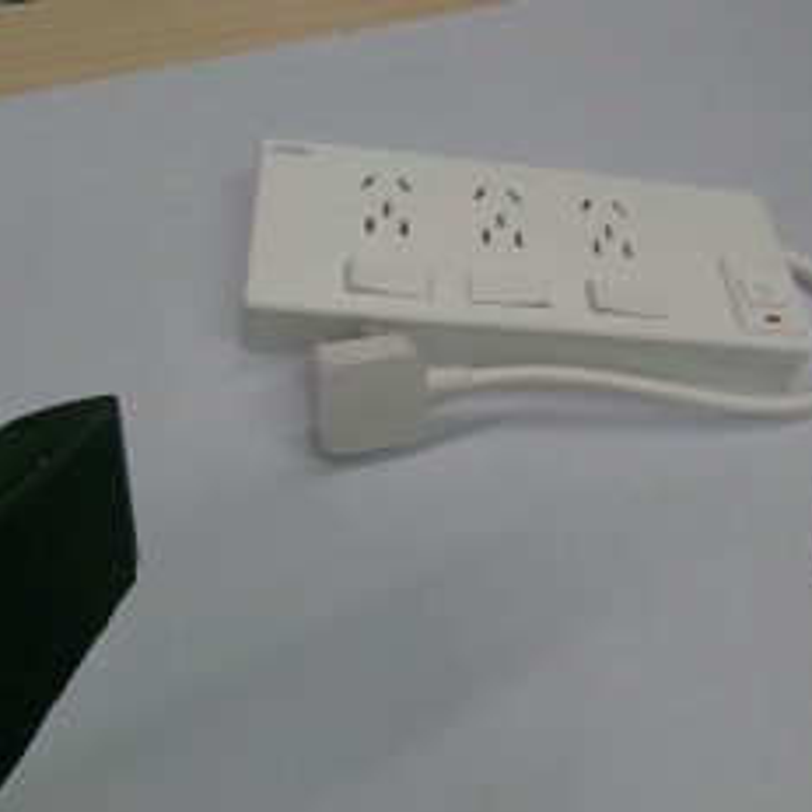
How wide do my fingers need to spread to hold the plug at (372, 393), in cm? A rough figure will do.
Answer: roughly 3 cm
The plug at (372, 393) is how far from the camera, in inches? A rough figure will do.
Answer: roughly 9 in
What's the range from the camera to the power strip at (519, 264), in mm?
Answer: roughly 282 mm
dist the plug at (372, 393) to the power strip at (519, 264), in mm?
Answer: roughly 83 mm
